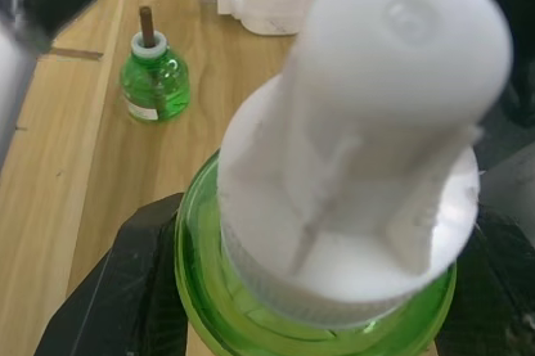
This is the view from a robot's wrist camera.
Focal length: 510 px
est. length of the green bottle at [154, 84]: 2.2 inches
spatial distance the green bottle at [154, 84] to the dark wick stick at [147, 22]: 1.5 inches
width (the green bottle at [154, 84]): 1.5 inches
